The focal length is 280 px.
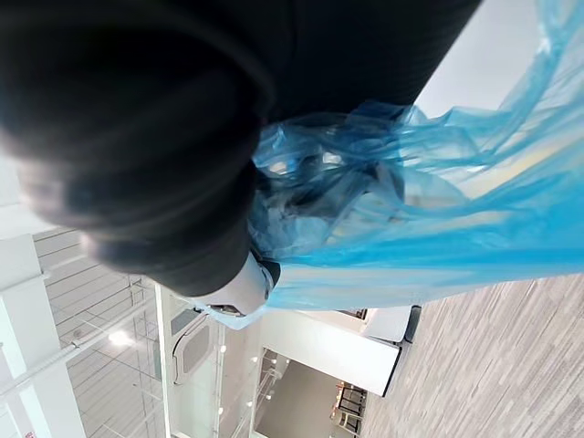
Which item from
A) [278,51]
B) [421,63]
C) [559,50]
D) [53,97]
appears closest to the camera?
[53,97]

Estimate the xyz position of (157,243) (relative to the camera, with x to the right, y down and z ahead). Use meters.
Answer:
(-0.035, 0.003, 0.076)

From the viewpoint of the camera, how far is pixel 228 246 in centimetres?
8.9

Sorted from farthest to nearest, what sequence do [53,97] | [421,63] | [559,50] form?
[559,50]
[421,63]
[53,97]

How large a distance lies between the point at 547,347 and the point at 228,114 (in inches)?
67.61

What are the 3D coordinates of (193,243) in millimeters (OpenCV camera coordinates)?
(-26, 4, 80)

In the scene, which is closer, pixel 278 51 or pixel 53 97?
pixel 53 97

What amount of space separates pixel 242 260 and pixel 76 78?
0.228 feet

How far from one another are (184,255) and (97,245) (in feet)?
0.075

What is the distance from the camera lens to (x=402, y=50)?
3.58 inches

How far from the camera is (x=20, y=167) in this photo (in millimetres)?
62

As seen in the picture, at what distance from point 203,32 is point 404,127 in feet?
0.272

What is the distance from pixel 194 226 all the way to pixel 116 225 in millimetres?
19

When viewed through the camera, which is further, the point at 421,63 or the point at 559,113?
the point at 559,113

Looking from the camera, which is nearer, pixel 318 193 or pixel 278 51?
pixel 278 51

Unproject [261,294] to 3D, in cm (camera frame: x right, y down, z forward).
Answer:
(-1.2, 3.3, 14.4)

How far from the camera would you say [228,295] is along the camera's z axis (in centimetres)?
11.4

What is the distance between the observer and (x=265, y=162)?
4.43 inches

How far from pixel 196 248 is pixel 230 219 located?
0.013 m

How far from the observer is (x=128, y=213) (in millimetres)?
64

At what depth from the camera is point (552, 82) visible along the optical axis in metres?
0.185

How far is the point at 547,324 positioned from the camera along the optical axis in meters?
1.248

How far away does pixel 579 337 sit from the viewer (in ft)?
3.411
